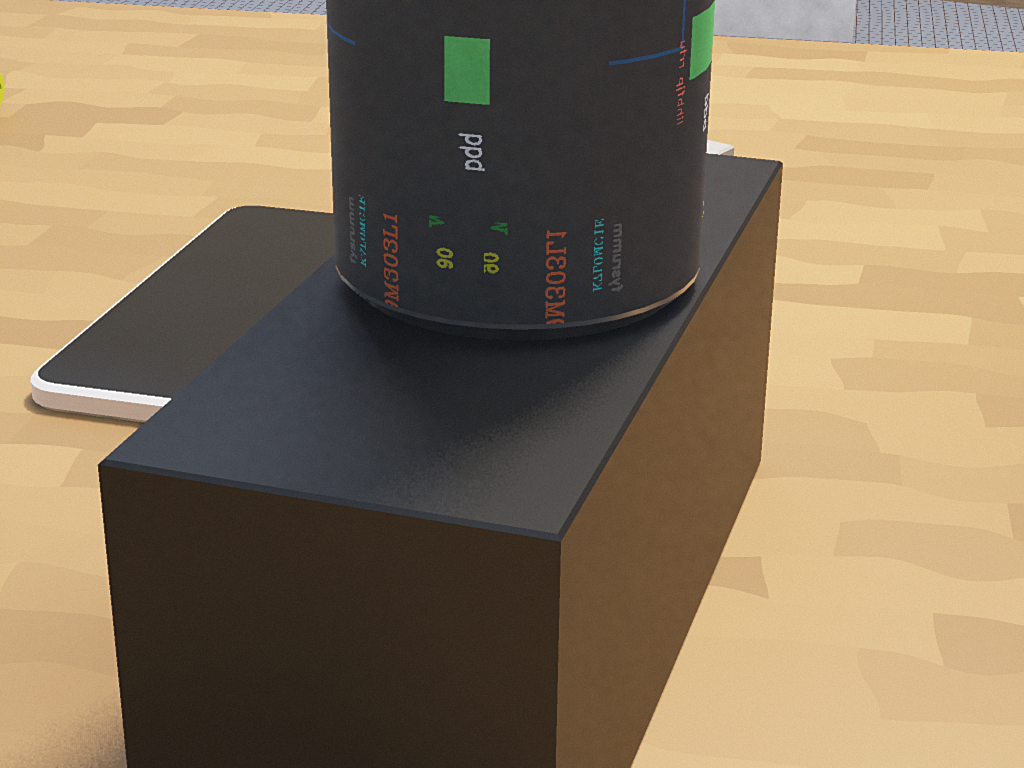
Along the viewing direction, how far away is pixel (350, 278)?
(1) 61.2 cm
(2) 35.9 cm
(2) 35.9 cm

Can you tell how far the box @ (438, 524) is from the camera?
(1) 59.5 cm
(2) 28.8 cm
(2) 28.8 cm

Range to pixel (565, 469)?
(1) 30.2 cm
(2) 43.3 cm
(1) 30.2 cm

Please report the distance between the lens and pixel (169, 562).
(1) 30.7 cm
(2) 14.9 cm
(1) 30.7 cm

For this photo, is pixel (308, 579) or pixel (46, 593) closer to the camera?
(1) pixel (46, 593)
(2) pixel (308, 579)
(2) pixel (308, 579)

Now find how far pixel (792, 573) is from the box @ (438, 524).
(1) 8.2 cm
(2) 11.6 cm
(3) 16.6 cm
(3) 16.6 cm

